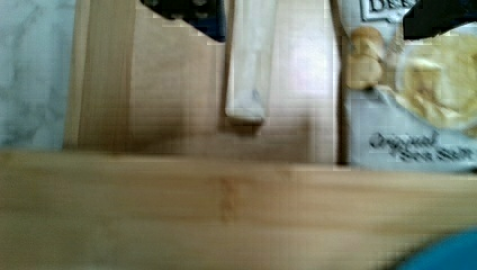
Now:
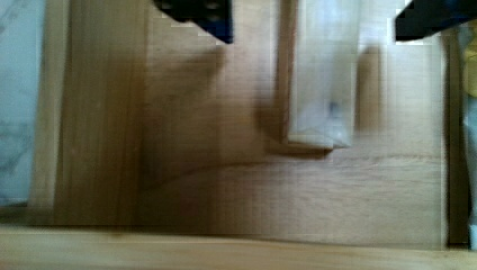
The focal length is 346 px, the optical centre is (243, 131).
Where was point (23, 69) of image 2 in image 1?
[39, 63]
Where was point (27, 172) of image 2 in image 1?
[43, 139]
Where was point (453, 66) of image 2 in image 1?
[344, 66]
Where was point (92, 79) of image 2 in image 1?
[97, 72]
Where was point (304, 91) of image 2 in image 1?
[236, 82]
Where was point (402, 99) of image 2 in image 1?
[310, 89]
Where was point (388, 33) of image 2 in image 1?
[302, 42]
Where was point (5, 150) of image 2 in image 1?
[26, 123]
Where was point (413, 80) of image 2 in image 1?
[318, 75]
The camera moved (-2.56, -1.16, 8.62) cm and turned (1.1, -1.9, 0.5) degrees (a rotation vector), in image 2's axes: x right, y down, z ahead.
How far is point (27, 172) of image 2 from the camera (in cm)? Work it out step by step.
Match in image 1: (43, 139)
Lens distortion: small
Corrected for the turn = (43, 139) rotated by (-1.1, 1.9, -0.5) degrees = (58, 147)
Disparity in x = 58 - 27 = 31 px
Pixels from centre = 58 - 243 = -185 px
Depth = (focal length · move right - pixels from centre · move ahead) / disparity = (346 · (-2.56) - (-185) · 8.62) / 31 = (-885.76 - (-1594.7)) / 31 = 708.94 / 31 = 22.9 cm
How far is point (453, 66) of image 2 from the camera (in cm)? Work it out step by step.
Match in image 1: (344, 66)
Lens distortion: small
Corrected for the turn = (344, 66) rotated by (-1.1, 1.9, -0.5) degrees = (356, 71)
Disparity in x = 356 - 453 = -97 px
Pixels from centre = 356 - 243 = 113 px
Depth = (focal length · move right - pixels from centre · move ahead) / disparity = (346 · (-2.56) - 113 · 8.62) / (-97) = (-885.76 - 974.06) / (-97) = -1859.82 / (-97) = 19.2 cm
